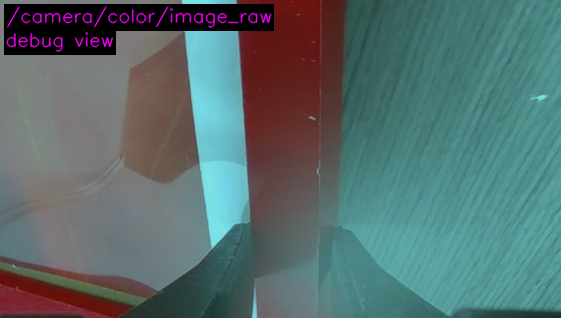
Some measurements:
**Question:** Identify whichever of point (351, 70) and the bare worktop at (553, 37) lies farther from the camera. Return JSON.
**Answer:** {"result": "point (351, 70)"}

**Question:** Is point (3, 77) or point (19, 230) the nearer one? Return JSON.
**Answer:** {"result": "point (3, 77)"}

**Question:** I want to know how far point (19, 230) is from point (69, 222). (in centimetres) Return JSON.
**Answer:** {"result_cm": 3.2}

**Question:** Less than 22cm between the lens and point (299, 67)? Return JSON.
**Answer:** {"result": true}

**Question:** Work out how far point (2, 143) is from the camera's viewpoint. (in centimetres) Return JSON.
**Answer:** {"result_cm": 19.1}

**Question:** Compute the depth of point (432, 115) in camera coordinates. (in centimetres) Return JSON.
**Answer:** {"result_cm": 13.3}

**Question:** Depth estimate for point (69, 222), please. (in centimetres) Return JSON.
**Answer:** {"result_cm": 19.4}

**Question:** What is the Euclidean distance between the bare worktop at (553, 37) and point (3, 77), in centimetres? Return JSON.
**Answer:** {"result_cm": 17.4}

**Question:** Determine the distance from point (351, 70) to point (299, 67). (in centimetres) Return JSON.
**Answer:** {"result_cm": 2.5}

